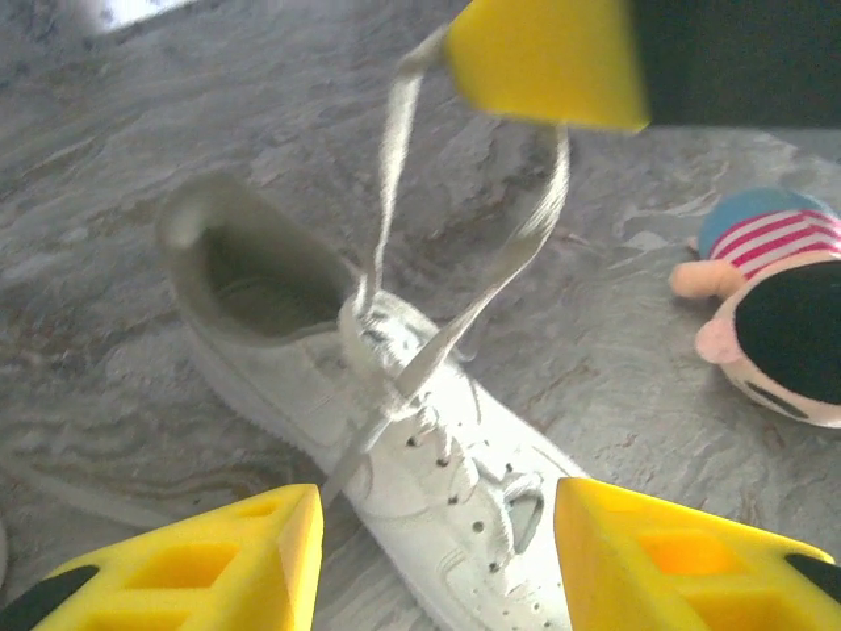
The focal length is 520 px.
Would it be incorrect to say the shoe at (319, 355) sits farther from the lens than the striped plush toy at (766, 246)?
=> yes
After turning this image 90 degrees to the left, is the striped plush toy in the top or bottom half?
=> top
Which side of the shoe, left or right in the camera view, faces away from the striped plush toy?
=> left
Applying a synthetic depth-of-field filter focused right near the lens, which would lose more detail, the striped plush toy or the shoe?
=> the striped plush toy
